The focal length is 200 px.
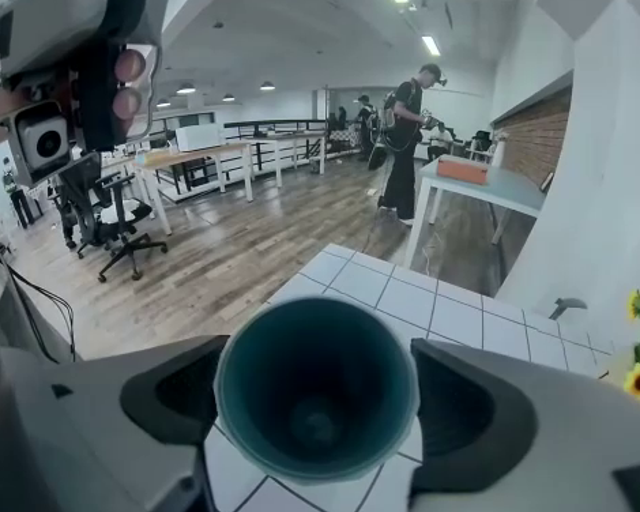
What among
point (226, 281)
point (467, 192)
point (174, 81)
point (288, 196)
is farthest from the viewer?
point (174, 81)

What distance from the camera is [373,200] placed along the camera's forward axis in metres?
2.614

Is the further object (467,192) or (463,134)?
(463,134)

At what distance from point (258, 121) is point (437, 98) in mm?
4716

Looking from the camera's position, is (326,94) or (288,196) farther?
(326,94)

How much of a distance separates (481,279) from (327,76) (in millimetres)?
5866

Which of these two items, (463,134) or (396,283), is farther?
(463,134)

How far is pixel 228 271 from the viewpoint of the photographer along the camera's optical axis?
1436 millimetres

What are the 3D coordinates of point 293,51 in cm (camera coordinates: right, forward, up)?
(-67.1, 377.2, 528.8)

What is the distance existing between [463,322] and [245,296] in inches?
48.52

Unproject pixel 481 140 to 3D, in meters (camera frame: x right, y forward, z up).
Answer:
(3.297, 3.115, 2.256)

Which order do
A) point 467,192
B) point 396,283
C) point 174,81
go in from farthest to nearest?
point 174,81 → point 467,192 → point 396,283

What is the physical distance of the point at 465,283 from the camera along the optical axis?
1404mm

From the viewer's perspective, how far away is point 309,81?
4.326 metres

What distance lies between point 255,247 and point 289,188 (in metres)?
1.526

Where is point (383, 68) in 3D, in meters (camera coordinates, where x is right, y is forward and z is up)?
(1.689, 3.928, 4.819)

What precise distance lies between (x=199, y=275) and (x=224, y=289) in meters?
0.268

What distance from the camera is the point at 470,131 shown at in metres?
4.004

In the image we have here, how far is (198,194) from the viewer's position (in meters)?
2.640

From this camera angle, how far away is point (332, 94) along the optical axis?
14.808ft

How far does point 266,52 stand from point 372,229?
219.64 inches

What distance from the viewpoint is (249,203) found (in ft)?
7.966

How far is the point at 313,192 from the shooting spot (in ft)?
9.149
